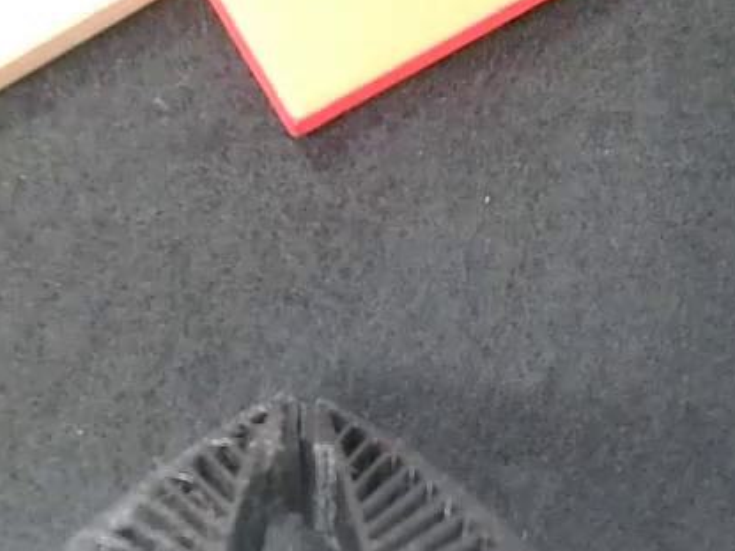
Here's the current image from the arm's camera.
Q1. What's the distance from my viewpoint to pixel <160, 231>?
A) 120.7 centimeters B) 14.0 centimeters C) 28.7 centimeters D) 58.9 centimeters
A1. B

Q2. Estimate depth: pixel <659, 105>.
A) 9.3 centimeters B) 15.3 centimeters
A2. B

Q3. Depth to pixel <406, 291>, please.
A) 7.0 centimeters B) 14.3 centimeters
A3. B

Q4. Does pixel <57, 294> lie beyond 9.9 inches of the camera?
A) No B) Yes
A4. A

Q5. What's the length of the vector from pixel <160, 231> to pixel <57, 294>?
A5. 2.0 centimeters

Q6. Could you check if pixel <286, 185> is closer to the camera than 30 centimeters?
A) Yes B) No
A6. A

